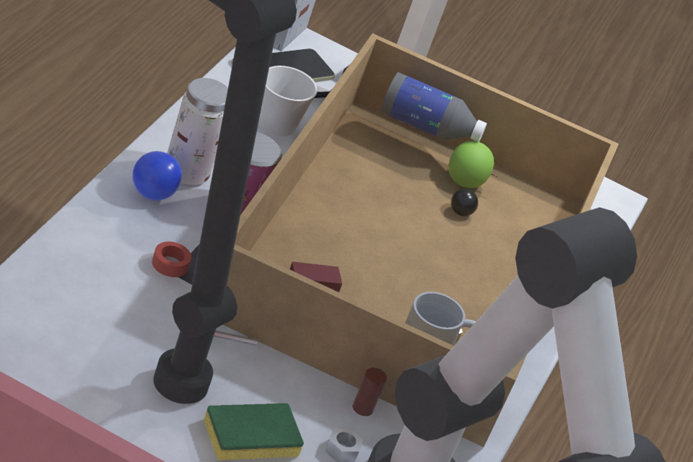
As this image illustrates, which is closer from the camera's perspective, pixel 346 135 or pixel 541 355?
pixel 541 355

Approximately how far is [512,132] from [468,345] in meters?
0.774

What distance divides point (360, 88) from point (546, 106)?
1.430 m

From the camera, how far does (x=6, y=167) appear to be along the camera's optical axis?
11.421 ft

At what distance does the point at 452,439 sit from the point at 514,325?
0.222 meters

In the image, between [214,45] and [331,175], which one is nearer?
[331,175]

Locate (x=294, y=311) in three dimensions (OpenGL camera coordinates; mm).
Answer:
(-64, -100, -2320)

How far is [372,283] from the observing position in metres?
2.516

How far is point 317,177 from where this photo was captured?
2.662 m

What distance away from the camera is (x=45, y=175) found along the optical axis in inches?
137.68

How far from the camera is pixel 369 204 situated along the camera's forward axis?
104.28 inches

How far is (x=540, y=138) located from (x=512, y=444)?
2.428ft

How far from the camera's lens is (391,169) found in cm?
273.0

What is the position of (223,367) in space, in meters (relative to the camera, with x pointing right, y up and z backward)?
(-0.153, -0.169, -2.313)

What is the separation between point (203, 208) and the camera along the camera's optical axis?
8.342ft

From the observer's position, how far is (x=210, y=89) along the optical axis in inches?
98.71

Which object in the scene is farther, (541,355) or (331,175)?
(331,175)
